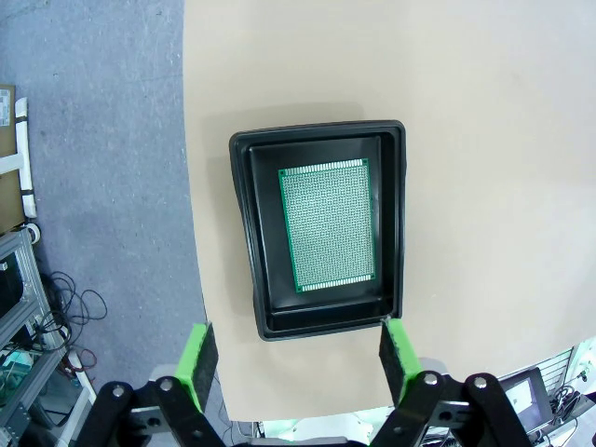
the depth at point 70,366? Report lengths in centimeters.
~129.7 cm

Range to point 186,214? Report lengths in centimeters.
~116.5 cm

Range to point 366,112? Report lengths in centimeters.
~27.6 cm

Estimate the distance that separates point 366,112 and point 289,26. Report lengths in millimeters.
~100 mm

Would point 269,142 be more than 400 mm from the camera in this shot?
No

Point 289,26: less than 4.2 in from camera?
No

